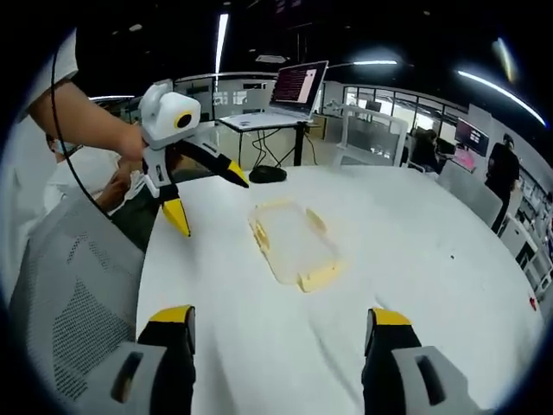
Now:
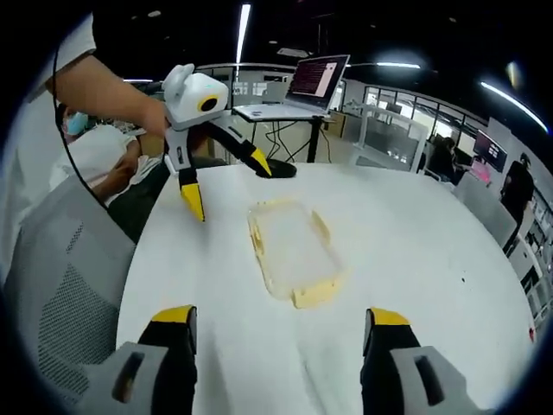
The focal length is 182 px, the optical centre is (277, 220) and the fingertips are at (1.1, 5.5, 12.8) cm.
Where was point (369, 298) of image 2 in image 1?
[367, 280]
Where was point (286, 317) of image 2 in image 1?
[295, 300]
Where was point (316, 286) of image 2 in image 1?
[319, 271]
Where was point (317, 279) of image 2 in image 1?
[319, 265]
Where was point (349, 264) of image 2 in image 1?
[345, 252]
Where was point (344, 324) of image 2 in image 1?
[348, 303]
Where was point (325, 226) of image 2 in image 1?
[321, 221]
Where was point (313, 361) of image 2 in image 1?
[326, 337]
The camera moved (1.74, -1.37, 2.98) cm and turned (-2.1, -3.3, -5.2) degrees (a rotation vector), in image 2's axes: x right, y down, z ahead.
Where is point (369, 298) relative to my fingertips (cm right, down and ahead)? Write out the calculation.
Match in image 1: (367, 280)
Lens distortion: too large to triangulate
Depth ≈ 20.6 cm
Right of the camera ≈ 12.3 cm
Down from the camera ≈ 10.4 cm
From the fingertips = (right, down, depth) − fingertips = (12.3, 10.4, 20.6) − (1.1, 5.5, 12.8) = (11.2, 4.9, 7.8) cm
Between the fingers? no
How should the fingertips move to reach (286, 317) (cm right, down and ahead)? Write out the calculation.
Match in image 1: (295, 300)
Lens distortion: too large to triangulate
Depth ≈ 18.5 cm
Right of the camera ≈ 1.0 cm
Down from the camera ≈ 10.9 cm
From the fingertips = (right, down, depth) − fingertips = (1.0, 10.9, 18.5) − (1.1, 5.5, 12.8) = (-0.1, 5.4, 5.7) cm
Between the fingers? no
